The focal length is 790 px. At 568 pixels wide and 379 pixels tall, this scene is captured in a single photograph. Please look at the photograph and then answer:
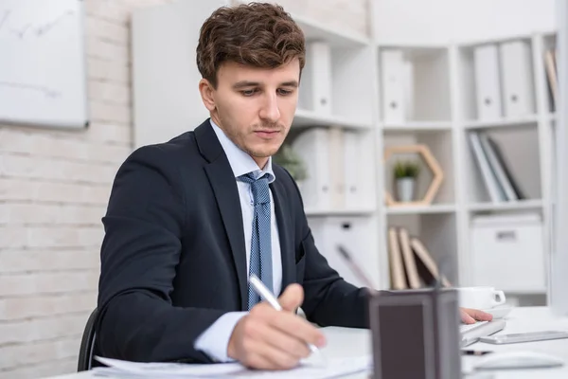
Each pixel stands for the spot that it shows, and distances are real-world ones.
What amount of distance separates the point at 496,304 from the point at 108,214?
776 mm

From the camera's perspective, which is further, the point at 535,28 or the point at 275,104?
the point at 535,28

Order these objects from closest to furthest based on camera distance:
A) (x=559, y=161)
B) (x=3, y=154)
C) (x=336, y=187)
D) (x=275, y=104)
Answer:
(x=559, y=161)
(x=275, y=104)
(x=3, y=154)
(x=336, y=187)

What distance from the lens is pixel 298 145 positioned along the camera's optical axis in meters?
3.24

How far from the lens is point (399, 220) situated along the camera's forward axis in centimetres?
379

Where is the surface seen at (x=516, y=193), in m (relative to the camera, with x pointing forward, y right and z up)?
(3.48, 1.03, -0.02)

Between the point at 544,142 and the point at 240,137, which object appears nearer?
the point at 240,137

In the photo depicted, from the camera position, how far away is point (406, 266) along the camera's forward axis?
350cm

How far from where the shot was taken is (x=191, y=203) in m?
1.38

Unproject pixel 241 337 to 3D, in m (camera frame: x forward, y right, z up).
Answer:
(0.93, -0.05, -0.17)

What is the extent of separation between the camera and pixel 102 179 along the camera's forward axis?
2.79 meters

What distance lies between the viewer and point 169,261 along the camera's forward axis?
124 centimetres

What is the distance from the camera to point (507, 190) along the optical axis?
346 cm

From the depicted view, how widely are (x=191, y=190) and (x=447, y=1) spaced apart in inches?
111

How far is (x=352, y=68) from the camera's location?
3.53 meters

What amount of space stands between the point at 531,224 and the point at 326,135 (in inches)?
38.1

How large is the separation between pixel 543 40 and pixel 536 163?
1.83 feet

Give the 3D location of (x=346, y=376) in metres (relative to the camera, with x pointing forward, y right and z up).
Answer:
(0.94, 0.07, -0.22)

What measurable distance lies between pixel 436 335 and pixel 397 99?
2.92 metres

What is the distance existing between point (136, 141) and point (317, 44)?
34.8 inches

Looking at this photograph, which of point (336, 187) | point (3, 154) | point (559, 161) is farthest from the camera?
point (336, 187)

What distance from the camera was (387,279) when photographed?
348 centimetres

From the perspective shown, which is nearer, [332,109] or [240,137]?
[240,137]
